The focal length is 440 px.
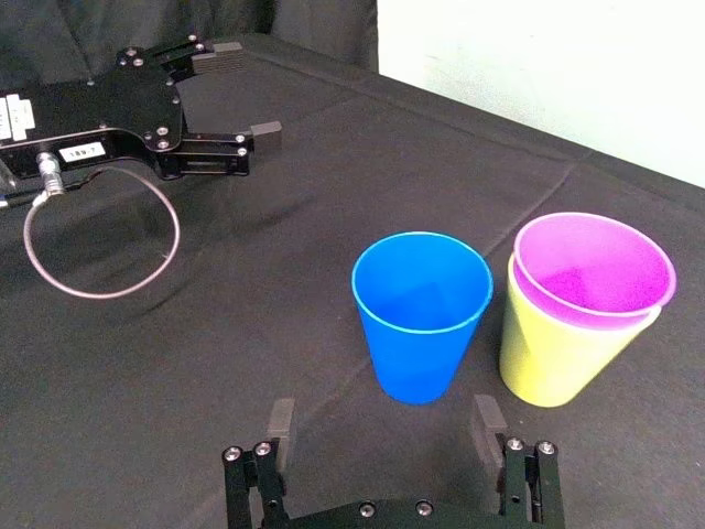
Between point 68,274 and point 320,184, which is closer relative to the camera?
point 68,274

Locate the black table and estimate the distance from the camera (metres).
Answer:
[165,376], 0.264 metres

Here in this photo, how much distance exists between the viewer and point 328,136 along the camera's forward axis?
18.05 inches

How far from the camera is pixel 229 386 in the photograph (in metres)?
0.258

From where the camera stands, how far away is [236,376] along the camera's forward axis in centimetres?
26.2

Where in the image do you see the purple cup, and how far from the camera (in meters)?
(596, 271), 0.219 meters

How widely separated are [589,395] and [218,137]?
10.15 inches

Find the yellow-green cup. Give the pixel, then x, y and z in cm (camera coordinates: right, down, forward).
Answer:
(556, 357), at (9.1, 3.9, 19.6)

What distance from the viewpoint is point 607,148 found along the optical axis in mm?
660

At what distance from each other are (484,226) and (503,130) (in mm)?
157

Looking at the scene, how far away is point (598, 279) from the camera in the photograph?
22.0cm

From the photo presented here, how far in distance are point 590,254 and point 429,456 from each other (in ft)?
0.433

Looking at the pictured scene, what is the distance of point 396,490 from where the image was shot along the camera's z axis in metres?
0.213

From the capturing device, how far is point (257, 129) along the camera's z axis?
0.259 meters

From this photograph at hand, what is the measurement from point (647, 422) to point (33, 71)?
768 millimetres

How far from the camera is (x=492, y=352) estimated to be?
26.5cm

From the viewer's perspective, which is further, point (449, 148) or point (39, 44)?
point (39, 44)

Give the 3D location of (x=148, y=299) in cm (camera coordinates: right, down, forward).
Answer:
(-14.9, 2.0, 30.9)

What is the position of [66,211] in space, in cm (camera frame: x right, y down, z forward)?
(-26.1, -5.4, 38.7)

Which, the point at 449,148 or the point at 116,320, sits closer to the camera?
the point at 116,320
